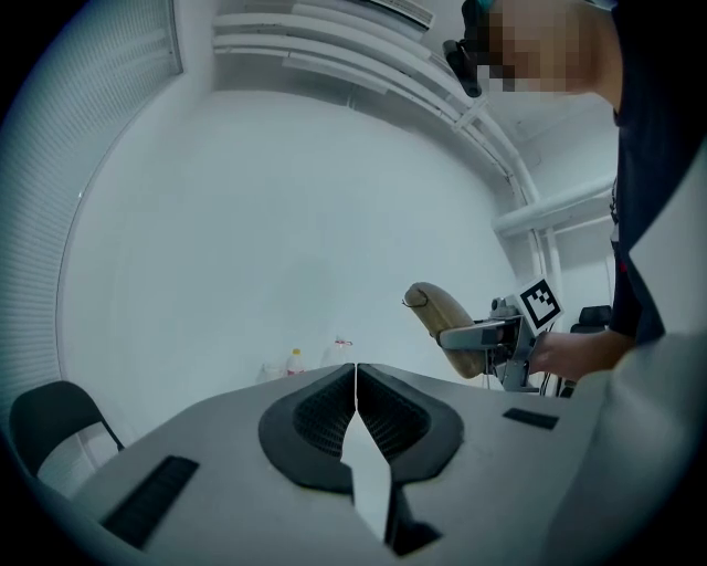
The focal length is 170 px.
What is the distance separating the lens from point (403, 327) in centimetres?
82.7

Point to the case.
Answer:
(441,322)

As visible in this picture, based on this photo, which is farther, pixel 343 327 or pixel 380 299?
pixel 380 299

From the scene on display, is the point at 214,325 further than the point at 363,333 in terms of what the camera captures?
No

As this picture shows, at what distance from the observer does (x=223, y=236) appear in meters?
0.582

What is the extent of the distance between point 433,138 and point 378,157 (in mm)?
1033

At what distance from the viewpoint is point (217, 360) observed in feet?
1.649

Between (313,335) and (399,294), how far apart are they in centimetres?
47.0

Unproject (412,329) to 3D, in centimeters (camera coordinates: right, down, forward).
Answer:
(30.8, 25.6, 84.6)

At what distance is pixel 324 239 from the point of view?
0.743 metres

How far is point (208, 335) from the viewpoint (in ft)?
1.663

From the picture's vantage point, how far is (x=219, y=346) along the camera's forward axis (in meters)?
0.517

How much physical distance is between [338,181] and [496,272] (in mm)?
1595

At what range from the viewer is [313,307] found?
0.679 metres

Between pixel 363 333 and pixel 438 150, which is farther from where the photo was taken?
pixel 438 150

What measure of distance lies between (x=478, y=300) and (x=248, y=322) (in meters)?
1.490

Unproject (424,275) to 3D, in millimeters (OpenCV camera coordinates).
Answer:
(409, -38, 933)

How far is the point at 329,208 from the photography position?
77.9cm
